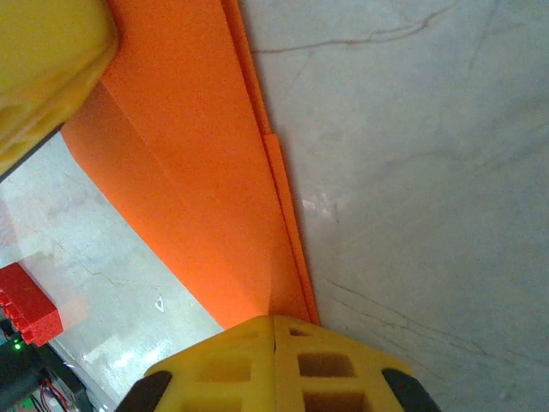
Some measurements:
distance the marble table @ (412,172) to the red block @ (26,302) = 30 cm
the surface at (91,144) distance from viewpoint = 11 cm
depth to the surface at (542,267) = 5 cm
